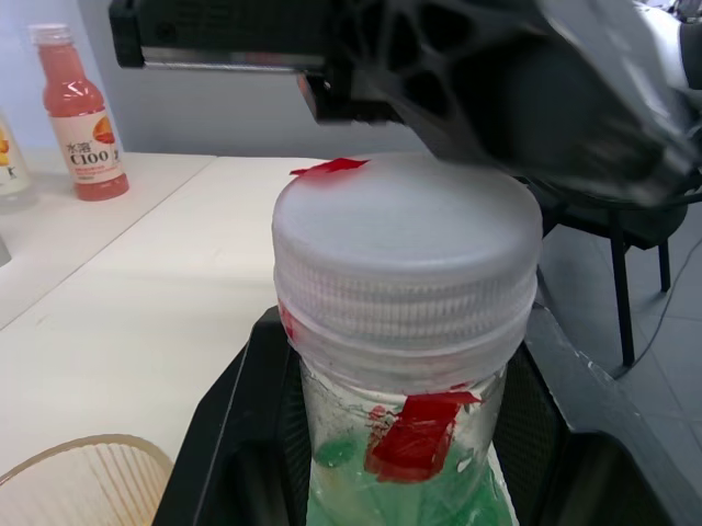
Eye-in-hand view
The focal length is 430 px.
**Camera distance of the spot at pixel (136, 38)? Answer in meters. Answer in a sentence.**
From where the picture was taken, the spot at pixel (136, 38) is about 0.081 meters away.

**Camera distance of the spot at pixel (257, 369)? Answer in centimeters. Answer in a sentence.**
The estimated depth of the spot at pixel (257, 369) from the camera is 6.3 centimeters.

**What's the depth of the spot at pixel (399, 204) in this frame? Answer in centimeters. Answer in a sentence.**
The spot at pixel (399, 204) appears at a camera distance of 6.1 centimeters.

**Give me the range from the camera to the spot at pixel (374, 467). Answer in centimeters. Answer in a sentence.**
The depth of the spot at pixel (374, 467) is 6.6 centimeters.

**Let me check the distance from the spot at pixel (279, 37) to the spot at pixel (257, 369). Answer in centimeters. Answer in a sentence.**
Measured in 3D, the distance from the spot at pixel (279, 37) to the spot at pixel (257, 369) is 6.6 centimeters.

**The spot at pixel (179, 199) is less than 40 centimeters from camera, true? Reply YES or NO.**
NO

